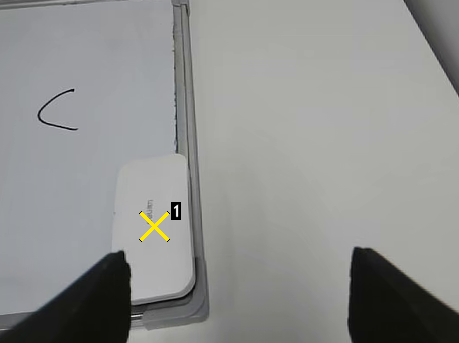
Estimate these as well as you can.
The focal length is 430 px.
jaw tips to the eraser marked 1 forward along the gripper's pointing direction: 19.4 cm
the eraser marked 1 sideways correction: 6.2 cm left
